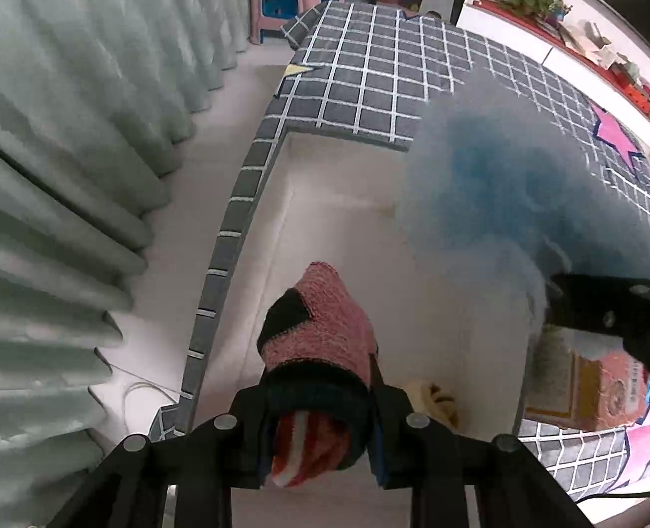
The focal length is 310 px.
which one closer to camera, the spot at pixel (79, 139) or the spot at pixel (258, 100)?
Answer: The spot at pixel (79, 139), I think.
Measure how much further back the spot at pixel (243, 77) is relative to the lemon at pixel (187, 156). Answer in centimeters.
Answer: I can't spot any lemon.
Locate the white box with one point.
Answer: (342, 226)
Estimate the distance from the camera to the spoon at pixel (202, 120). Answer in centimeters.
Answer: I can't spot any spoon.
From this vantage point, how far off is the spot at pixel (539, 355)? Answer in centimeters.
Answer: Close to 17.6 cm.
